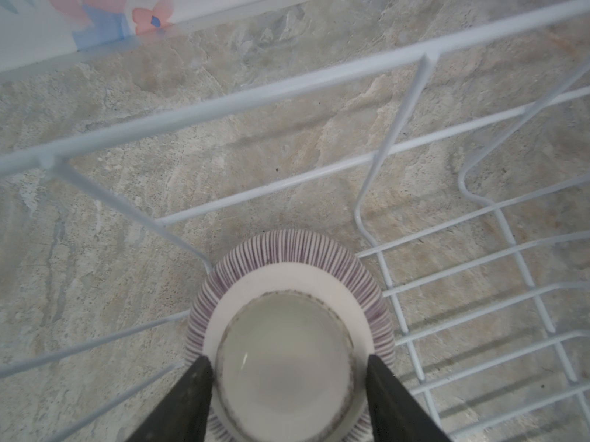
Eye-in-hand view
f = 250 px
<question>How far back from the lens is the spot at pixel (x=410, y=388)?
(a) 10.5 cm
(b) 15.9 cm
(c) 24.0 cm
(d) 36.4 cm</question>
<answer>(b) 15.9 cm</answer>
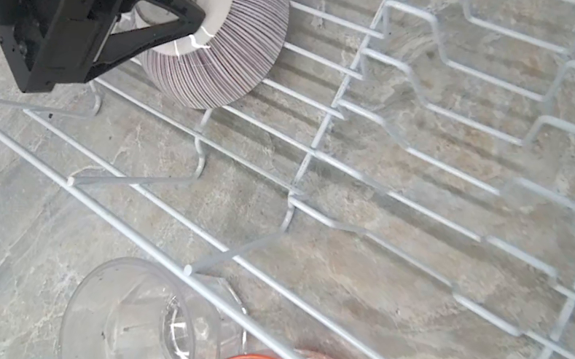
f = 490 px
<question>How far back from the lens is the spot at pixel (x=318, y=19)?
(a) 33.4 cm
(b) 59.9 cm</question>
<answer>(a) 33.4 cm</answer>
